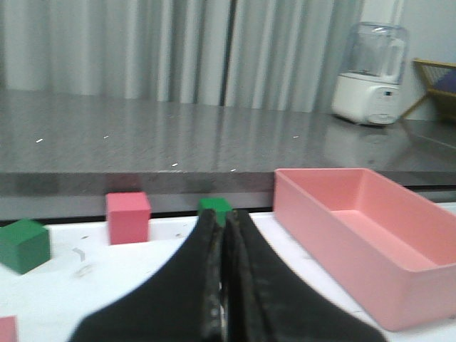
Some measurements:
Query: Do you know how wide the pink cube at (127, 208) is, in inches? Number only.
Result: 2.4
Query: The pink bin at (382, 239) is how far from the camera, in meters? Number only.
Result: 0.682
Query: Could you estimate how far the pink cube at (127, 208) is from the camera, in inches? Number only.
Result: 21.0
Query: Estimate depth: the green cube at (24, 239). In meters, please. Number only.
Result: 0.449
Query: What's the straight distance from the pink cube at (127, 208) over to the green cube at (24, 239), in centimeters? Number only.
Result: 13.8
